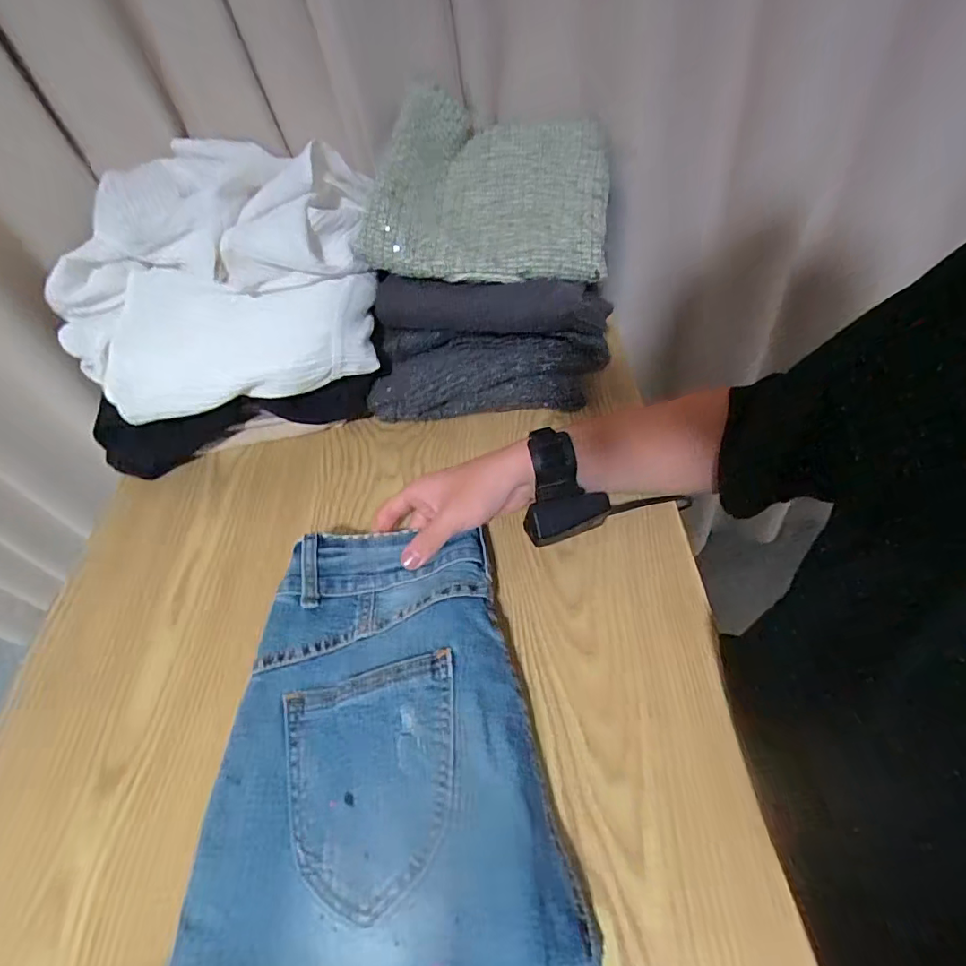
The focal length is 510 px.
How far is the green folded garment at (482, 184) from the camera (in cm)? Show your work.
Opposite edges: (368, 195), (609, 194)
Real span: about 25.3 cm
Span in pixels = sqrt((609 - 368)^2 + (195 - 194)^2) = 241 px
Depth = focal length * real span / span in pixels = 510 * 25.3 / 241 = 53.5 cm
